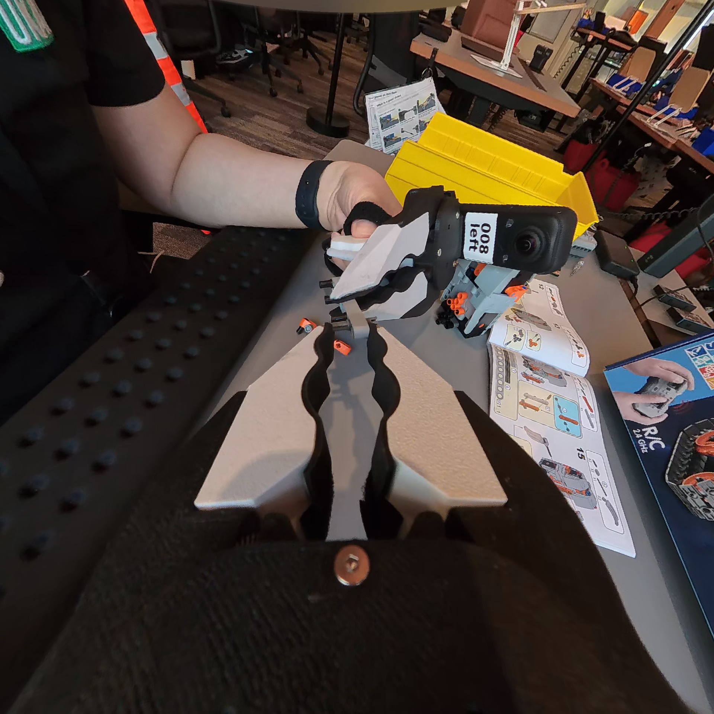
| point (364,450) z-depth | 24.2 cm |
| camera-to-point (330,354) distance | 12.7 cm |
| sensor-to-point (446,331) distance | 35.1 cm |
